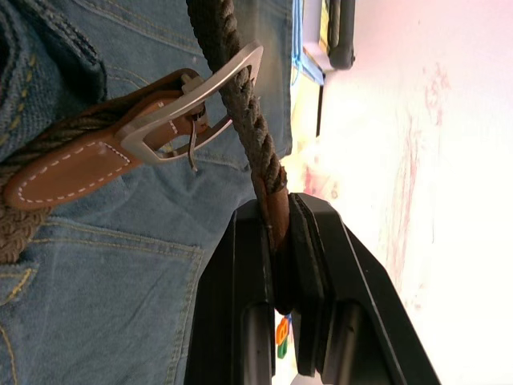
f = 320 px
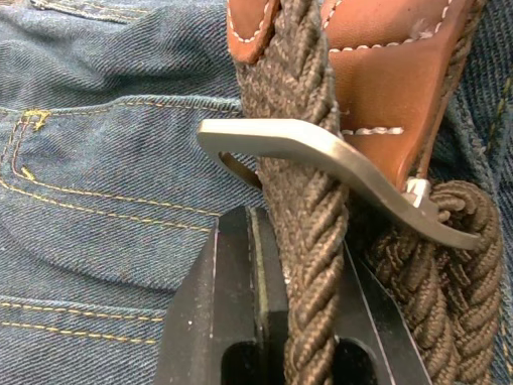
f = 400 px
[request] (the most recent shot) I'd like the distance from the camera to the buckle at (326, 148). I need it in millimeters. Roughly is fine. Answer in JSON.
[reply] {"value_mm": 56}
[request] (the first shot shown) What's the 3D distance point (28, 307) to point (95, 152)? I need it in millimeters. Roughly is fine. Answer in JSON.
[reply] {"value_mm": 109}
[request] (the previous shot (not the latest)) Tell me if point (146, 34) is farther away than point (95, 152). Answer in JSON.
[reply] {"value": true}
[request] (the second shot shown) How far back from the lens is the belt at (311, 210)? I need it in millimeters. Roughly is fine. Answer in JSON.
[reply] {"value_mm": 60}
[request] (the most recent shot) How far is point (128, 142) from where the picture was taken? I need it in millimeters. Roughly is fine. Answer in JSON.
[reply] {"value_mm": 126}
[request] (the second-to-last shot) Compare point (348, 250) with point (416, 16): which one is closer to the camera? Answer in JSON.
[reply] {"value": "point (348, 250)"}
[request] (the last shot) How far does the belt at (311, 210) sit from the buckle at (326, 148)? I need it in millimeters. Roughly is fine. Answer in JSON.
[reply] {"value_mm": 10}
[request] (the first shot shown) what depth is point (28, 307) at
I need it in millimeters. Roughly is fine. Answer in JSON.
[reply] {"value_mm": 162}
